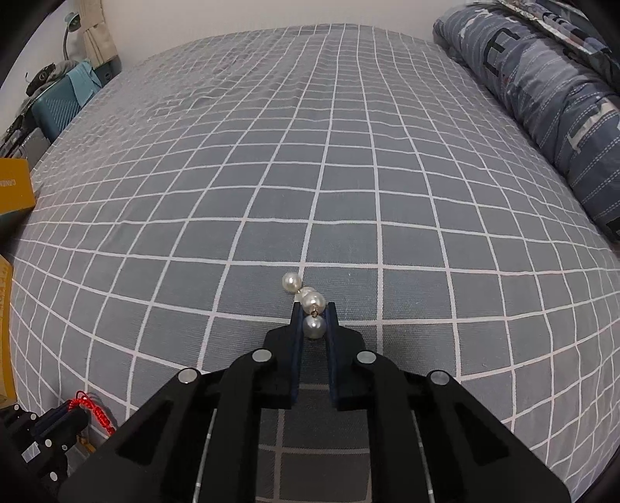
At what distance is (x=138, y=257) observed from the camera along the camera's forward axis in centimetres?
15.2

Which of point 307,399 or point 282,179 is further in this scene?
point 282,179

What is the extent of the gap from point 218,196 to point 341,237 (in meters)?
0.110

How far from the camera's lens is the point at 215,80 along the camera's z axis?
0.395 meters

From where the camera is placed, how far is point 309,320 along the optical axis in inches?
4.61

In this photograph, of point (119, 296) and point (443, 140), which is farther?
point (443, 140)

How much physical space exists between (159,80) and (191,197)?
65.3 cm

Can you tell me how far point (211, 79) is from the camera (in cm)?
40.6

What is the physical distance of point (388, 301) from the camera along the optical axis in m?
0.136

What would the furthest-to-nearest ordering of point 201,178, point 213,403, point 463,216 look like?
1. point 201,178
2. point 463,216
3. point 213,403

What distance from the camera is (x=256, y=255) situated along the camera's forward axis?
6.07 inches

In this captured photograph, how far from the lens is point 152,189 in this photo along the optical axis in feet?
0.656

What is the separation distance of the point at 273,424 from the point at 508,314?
168 millimetres

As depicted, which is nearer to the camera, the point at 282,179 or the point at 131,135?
the point at 282,179

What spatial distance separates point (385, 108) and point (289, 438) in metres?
0.389

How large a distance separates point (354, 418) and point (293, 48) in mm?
758

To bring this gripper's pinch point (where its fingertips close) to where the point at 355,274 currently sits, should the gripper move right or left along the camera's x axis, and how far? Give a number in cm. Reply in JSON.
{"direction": "right", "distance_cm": 2.3}

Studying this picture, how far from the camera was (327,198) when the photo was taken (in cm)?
18.6

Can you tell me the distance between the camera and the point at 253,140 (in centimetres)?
24.0

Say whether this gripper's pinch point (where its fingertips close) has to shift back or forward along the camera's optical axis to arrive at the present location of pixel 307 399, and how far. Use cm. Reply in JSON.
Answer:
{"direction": "back", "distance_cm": 2.3}

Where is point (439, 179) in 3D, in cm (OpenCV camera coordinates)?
(11.9, -7.1, 20.3)

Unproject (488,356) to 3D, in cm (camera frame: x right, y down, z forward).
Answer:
(10.9, 6.7, 11.2)

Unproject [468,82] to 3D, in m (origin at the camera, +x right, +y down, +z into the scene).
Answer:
(0.414, -0.465, 0.426)

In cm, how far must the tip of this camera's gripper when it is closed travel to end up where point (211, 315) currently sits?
6.4

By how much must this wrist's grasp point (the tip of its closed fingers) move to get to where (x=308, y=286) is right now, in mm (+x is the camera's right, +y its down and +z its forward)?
(-6, -16, 12)

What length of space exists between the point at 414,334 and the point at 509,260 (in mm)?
113

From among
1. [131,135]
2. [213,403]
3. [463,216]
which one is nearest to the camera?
[213,403]
